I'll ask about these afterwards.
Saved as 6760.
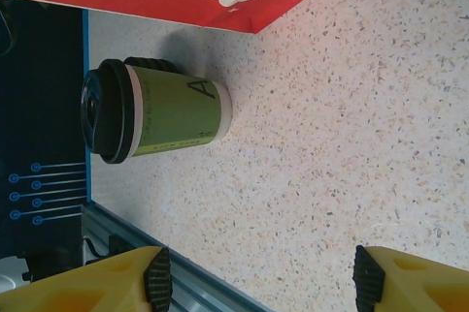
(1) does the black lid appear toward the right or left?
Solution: Left.
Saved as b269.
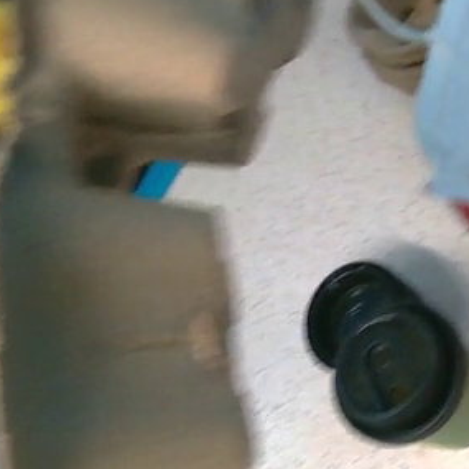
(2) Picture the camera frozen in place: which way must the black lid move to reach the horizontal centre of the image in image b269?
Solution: Left.
